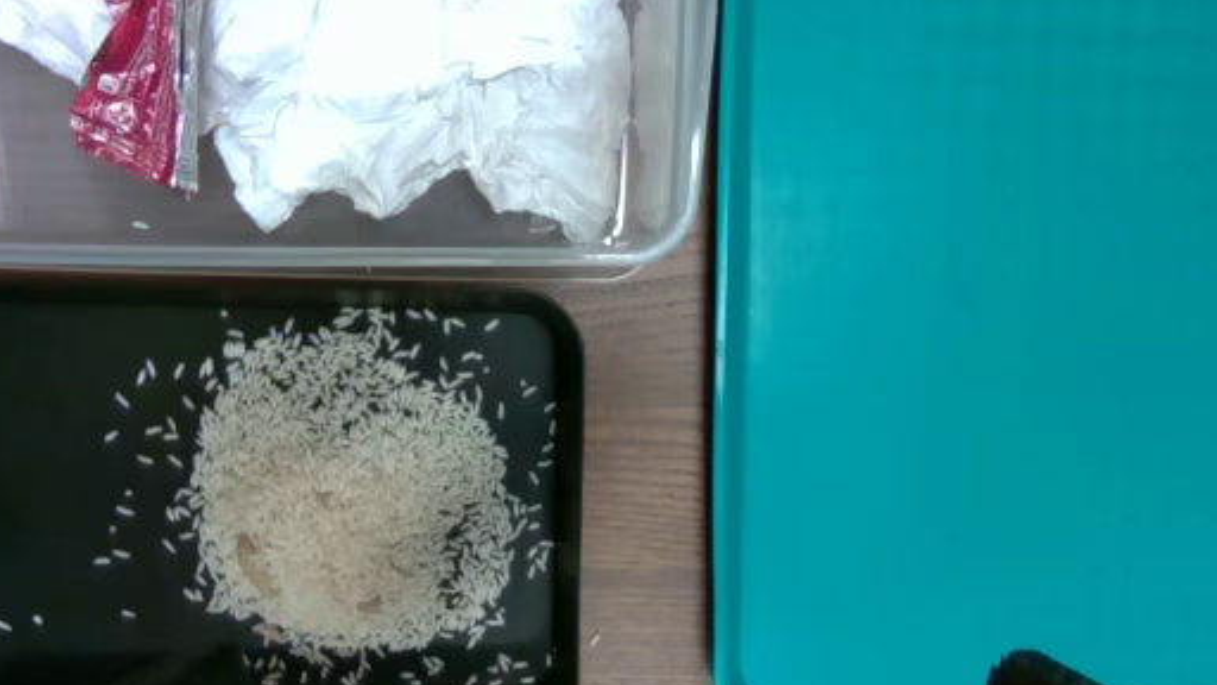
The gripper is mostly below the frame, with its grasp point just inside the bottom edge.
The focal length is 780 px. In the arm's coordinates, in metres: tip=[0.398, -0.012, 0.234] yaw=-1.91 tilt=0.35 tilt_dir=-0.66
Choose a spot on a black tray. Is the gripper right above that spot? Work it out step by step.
Black tray: pixel (20, 353)
Going straight down, the gripper lands at: (557, 415)
Offset right in the image ≈ -0.214 m
Offset up in the image ≈ 0.025 m
Image right, in the arm's axes = (cos(yaw), sin(yaw)) = (cos(-1.91), sin(-1.91)) = (-0.333, -0.943)
Image up, in the arm's axes = (-sin(yaw), cos(yaw)) = (0.943, -0.333)
Move = offset right × image right + offset up × image up = -0.214 × (-0.333, -0.943) + 0.025 × (0.943, -0.333) = (0.095, 0.193) m
Goal = tip + move = (0.398, -0.012) + (0.095, 0.193) = (0.493, 0.181) m
Distance to move = √(0.095² + 0.193²) = 0.215 m
Lined up (within 0.02 m)? 0.215 ≥ 0.02, so no
